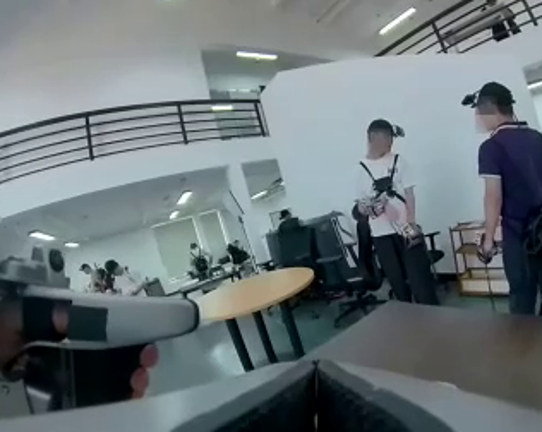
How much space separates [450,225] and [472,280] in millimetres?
611

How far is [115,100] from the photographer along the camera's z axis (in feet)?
13.520

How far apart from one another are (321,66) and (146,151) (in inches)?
112.95

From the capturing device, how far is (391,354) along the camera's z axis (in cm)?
60.1

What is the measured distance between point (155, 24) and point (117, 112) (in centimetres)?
210.4

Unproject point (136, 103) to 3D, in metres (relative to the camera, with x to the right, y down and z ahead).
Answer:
(-2.376, -1.960, 4.273)

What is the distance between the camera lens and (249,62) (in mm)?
6028

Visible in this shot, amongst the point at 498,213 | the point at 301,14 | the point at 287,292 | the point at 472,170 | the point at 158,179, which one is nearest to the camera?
the point at 498,213

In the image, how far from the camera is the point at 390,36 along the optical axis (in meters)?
6.289

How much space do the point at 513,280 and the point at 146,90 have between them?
18.118ft

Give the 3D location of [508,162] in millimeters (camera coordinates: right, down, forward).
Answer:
(1125, -291, 935)

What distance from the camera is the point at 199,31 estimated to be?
4788mm

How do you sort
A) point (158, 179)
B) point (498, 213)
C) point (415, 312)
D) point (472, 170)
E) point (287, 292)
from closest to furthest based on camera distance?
point (415, 312), point (498, 213), point (287, 292), point (472, 170), point (158, 179)

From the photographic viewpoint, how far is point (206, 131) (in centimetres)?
451.4

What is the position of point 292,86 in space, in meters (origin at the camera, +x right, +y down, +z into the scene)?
(0.300, -2.106, 4.025)

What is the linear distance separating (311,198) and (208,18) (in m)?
4.423

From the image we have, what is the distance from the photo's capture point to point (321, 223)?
3.243 m

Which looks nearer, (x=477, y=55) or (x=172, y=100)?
(x=477, y=55)

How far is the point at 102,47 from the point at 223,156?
314.7cm

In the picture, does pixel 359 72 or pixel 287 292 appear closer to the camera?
pixel 287 292

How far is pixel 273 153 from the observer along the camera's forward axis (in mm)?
4833

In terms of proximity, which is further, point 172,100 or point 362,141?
point 172,100

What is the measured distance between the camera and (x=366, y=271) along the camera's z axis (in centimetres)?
217.9
